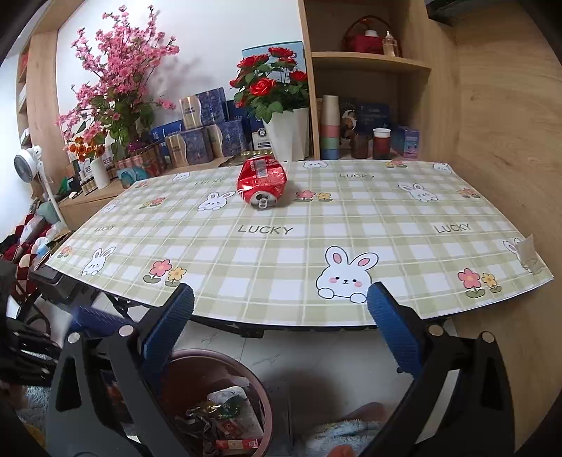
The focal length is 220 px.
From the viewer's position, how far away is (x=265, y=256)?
30.7cm

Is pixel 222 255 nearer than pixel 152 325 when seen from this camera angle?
No

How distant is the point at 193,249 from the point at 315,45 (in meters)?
0.962

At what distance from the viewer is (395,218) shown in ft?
1.146

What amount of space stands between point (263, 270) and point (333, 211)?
18.0cm

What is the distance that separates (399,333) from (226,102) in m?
1.023

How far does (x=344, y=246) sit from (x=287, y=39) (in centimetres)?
99.4

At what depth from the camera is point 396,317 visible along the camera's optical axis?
7.5cm

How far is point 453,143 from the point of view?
1.809ft

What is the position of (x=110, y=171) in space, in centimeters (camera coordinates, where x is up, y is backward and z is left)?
(36.7, -111.1, 117.5)

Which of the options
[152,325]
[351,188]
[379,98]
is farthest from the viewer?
[379,98]

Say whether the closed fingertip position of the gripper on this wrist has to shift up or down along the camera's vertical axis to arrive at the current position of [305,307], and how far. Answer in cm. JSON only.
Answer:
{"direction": "down", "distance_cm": 5.4}

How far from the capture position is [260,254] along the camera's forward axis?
31.2 centimetres

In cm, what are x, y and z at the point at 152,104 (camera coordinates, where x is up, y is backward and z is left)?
(67.1, -91.4, 71.9)

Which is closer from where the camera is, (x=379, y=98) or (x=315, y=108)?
(x=315, y=108)

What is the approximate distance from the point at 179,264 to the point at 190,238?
0.222 feet

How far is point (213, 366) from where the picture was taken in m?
0.347

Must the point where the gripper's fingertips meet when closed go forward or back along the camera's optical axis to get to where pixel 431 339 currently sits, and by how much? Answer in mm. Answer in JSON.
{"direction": "back", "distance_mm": 73}

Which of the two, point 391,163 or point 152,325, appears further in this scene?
point 391,163

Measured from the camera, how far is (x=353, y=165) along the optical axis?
0.597m

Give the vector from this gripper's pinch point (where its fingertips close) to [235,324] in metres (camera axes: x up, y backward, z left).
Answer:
(-0.075, -0.092, 0.053)

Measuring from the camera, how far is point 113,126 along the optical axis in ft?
2.811

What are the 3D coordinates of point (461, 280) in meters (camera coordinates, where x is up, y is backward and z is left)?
(-0.075, -0.210, -0.244)

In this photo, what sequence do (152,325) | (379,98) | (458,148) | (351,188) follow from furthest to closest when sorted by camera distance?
(379,98), (458,148), (351,188), (152,325)

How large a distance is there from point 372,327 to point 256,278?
0.155 metres

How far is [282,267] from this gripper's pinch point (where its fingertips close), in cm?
15.7

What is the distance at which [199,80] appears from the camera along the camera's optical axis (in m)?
0.886
